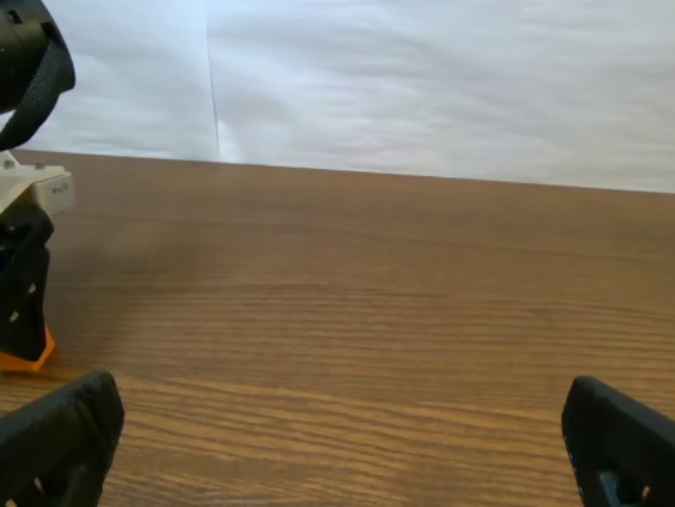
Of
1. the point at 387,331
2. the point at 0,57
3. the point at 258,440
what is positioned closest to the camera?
the point at 0,57

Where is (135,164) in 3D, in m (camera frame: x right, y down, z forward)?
(-0.280, -0.124, 0.641)

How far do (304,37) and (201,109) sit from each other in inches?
6.62

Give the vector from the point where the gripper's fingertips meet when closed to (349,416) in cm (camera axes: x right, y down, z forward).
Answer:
(0.7, 7.3, 19.7)

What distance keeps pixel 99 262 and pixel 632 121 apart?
0.629 meters

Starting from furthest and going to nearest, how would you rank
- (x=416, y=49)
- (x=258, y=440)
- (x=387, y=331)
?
1. (x=416, y=49)
2. (x=387, y=331)
3. (x=258, y=440)

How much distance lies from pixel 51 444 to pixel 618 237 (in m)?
0.563

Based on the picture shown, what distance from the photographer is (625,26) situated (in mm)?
511

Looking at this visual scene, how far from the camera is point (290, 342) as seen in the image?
35.4 cm

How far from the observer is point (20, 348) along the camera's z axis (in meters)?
0.287

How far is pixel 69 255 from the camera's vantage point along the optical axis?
1.465 ft

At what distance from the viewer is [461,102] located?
0.576m

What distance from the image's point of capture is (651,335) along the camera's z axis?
36.9cm

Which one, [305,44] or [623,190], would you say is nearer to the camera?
[305,44]

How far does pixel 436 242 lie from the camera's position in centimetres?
48.4

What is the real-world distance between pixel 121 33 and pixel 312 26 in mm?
242

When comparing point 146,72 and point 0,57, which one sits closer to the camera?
point 0,57

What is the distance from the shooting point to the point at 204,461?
0.873ft

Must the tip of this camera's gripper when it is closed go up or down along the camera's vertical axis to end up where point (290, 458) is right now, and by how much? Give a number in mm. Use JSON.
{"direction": "down", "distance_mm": 89}

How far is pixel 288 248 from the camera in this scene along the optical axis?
0.470 metres

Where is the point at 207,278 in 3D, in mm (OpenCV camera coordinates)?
(-119, 23, 422)

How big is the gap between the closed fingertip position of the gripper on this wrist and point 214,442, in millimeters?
210

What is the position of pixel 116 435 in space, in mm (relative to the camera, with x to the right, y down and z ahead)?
(-47, 39, 97)

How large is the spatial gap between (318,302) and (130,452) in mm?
183

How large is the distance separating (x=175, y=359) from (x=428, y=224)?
0.305m

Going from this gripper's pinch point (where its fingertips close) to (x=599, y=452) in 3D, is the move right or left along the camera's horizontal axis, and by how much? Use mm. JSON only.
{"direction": "right", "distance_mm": 48}

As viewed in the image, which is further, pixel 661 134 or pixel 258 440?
pixel 661 134
